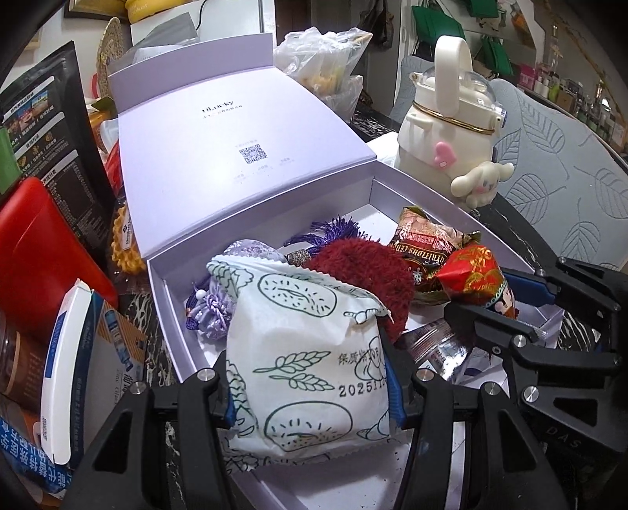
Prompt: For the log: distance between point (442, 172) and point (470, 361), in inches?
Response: From point (442, 172) to point (470, 361) it is 5.7 inches.

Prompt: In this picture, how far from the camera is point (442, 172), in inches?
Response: In this image, the depth of point (442, 172) is roughly 6.6 inches.

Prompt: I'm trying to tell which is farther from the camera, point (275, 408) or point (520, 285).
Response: Of point (275, 408) and point (520, 285), the more distant from the viewpoint is point (520, 285).

